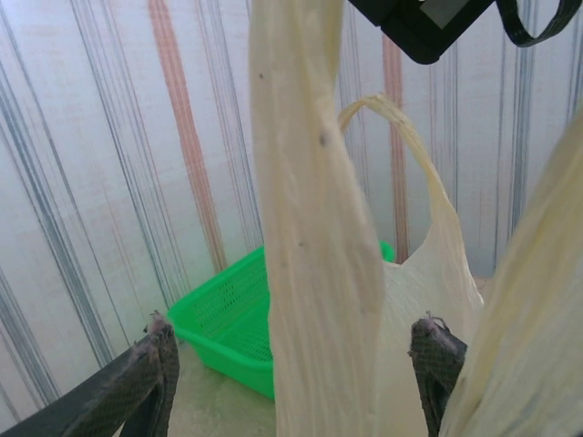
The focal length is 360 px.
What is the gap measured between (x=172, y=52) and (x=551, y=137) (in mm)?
671

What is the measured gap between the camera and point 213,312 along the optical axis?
24.67 inches

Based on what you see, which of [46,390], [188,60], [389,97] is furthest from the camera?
[389,97]

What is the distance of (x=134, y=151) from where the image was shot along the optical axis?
57.6 cm

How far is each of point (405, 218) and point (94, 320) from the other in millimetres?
642

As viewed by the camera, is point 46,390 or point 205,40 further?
point 205,40

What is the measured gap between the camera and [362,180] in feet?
2.736

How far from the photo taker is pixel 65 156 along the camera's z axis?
493 mm

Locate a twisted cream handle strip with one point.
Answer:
(314, 273)

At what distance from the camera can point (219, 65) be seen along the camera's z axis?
702mm

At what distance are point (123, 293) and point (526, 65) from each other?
30.24 inches

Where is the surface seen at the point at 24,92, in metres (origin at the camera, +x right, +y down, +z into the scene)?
(-0.338, -0.159, 0.449)

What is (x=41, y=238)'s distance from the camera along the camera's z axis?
1.563 feet

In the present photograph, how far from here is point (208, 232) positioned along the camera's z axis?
0.713 meters

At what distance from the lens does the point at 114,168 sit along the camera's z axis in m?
0.551

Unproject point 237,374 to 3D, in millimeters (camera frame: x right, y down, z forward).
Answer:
(-71, 224, 499)

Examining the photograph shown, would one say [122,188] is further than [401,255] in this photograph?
No

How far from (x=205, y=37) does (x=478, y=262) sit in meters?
0.712
